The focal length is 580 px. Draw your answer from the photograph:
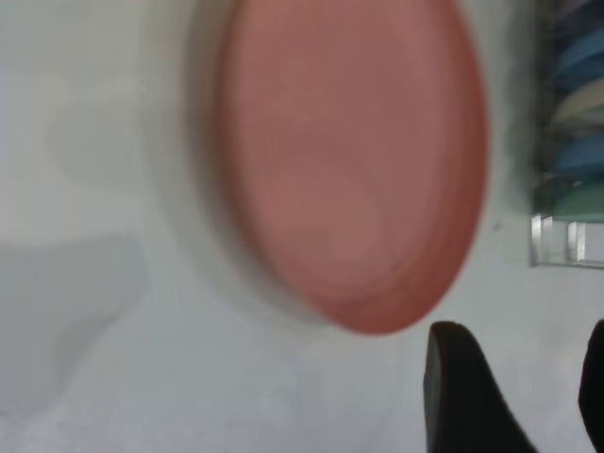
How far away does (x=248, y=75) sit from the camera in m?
0.26

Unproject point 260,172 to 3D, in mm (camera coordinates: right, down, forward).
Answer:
(-22, -28, 263)

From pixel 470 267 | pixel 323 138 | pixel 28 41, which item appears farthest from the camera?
pixel 470 267

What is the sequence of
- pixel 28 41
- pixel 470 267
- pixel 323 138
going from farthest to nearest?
1. pixel 470 267
2. pixel 323 138
3. pixel 28 41

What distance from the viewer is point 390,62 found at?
328mm

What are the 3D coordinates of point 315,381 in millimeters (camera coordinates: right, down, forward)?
(4, 79, 305)

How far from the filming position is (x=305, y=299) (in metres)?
0.29

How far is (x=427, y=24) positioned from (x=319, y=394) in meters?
0.22

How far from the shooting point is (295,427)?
297mm

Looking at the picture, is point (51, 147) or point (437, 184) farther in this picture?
point (437, 184)

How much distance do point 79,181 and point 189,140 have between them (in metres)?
0.05

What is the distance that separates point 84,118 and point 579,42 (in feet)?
1.26

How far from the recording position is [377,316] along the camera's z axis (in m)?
0.32

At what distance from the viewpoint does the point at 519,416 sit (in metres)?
0.49

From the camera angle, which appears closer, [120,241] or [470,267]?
[120,241]

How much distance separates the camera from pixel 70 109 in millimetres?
205

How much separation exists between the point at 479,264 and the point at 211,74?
0.26 meters

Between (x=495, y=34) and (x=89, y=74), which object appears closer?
(x=89, y=74)

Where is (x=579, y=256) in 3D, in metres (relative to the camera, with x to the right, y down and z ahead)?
(0.262, 0.023, 0.564)

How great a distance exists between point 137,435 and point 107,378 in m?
0.03

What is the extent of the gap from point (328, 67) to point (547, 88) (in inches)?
10.20

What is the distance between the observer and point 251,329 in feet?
0.89

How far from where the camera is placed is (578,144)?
1.497 ft
